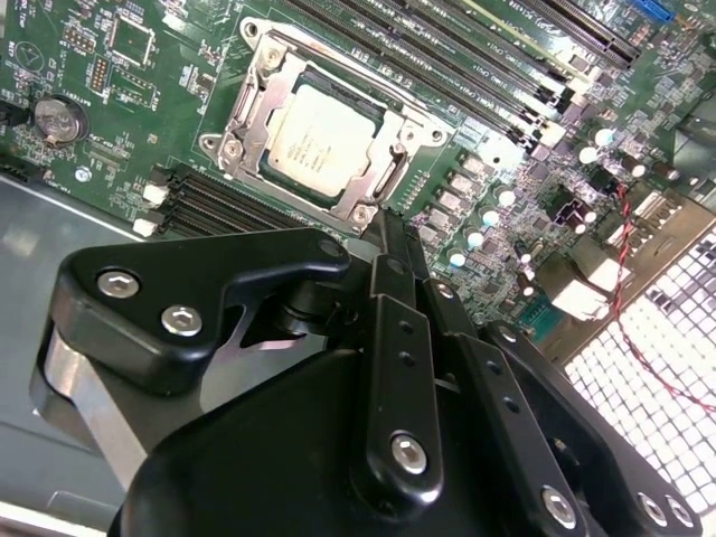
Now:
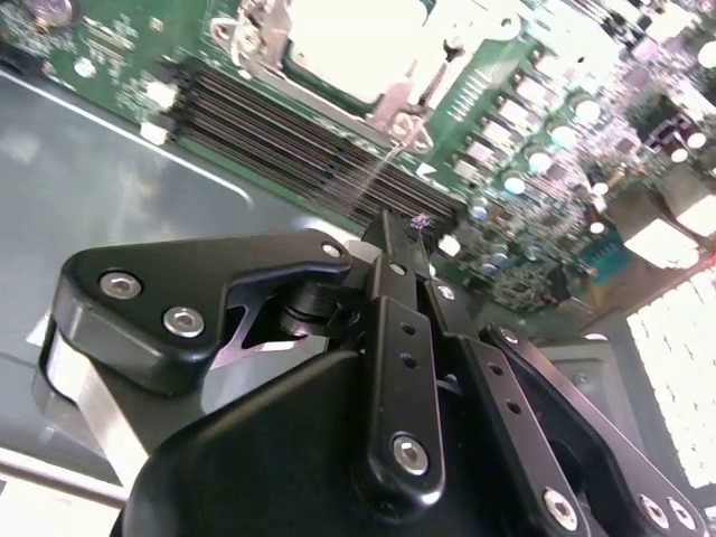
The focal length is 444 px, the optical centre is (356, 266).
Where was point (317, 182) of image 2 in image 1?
hidden
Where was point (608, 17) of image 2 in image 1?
[511, 130]
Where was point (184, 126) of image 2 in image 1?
[170, 221]
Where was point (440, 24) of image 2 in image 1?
[386, 135]
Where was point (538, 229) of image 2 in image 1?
[481, 297]
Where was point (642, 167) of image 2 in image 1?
[556, 239]
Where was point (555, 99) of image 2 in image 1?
[481, 189]
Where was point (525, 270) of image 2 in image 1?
hidden
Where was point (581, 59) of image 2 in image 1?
[496, 160]
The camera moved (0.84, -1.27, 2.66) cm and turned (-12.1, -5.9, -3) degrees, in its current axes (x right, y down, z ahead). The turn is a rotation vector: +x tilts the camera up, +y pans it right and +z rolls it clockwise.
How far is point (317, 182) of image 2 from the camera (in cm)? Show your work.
Same point in image 1: hidden, so can't triangulate
Depth by eye ≈ 21.8 cm
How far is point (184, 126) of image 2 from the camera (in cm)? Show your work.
Same point in image 1: (170, 221)
Lens distortion: small
Without the rotation = (170, 221) rotated by (12.1, 5.9, 3) degrees = (220, 117)
Disparity in x = 220 - 184 = 36 px
Pixels from centre = 220 - 356 = -136 px
Depth = (focal length * move right - pixels from centre * move ahead) / disparity = (444 * 0.84 - (-136) * 2.66) / 36 = (372.96 - (-361.76)) / 36 = 734.72 / 36 = 20.4 cm
